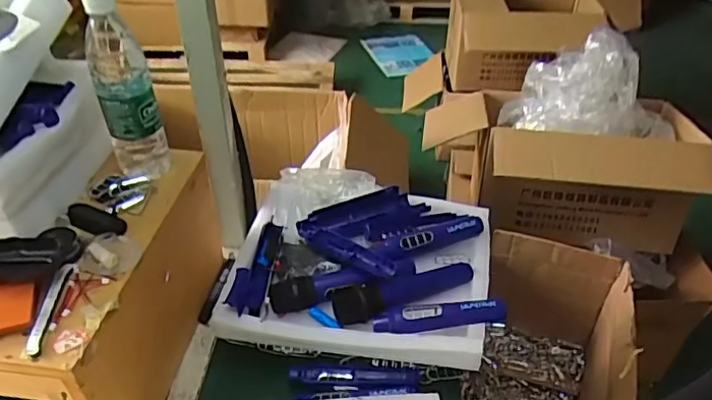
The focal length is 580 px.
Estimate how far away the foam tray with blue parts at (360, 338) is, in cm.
83.7
